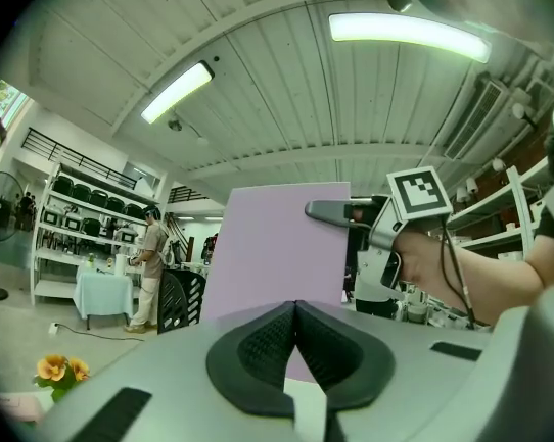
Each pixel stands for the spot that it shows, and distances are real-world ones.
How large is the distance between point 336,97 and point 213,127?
1.748m

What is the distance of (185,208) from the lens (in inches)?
206.21

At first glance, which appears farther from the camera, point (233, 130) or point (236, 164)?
point (236, 164)

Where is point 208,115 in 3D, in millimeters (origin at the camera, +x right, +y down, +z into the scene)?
(-982, -1461, 1856)

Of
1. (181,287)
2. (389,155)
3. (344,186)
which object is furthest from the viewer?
(389,155)

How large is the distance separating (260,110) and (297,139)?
0.705m

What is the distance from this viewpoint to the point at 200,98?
1.568 m

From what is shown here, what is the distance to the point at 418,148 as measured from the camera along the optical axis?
159.3 cm

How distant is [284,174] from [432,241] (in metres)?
3.218

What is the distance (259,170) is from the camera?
3175mm

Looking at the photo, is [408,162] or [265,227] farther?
[408,162]

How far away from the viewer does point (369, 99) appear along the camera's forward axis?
128.7cm

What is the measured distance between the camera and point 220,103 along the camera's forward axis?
165.8 cm

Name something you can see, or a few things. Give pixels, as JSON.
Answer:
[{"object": "folder", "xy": [275, 253]}]

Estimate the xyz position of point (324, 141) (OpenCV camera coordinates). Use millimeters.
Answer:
(696, -1216, 2121)

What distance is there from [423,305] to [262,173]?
422.9cm

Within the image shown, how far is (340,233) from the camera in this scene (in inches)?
8.11

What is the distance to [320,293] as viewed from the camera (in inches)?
7.28
